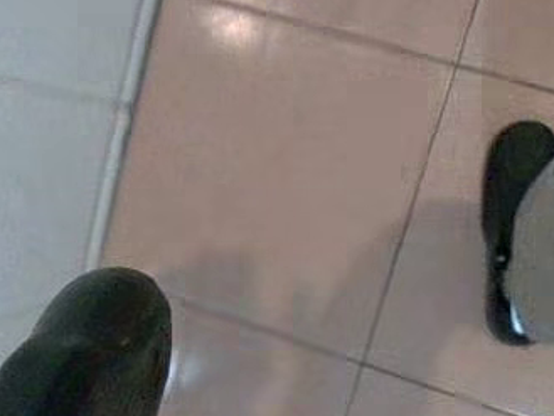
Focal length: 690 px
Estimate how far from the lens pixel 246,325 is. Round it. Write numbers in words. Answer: sixty-seven centimetres
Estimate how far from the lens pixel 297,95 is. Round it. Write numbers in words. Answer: sixty-four centimetres
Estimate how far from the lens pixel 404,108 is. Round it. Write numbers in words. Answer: sixty-one centimetres
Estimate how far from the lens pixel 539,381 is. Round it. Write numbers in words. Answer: fifty-nine centimetres
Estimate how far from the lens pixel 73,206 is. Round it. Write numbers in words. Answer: sixty-five centimetres
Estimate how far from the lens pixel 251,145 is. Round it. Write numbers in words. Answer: sixty-six centimetres
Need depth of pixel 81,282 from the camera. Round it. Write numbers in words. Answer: ten centimetres
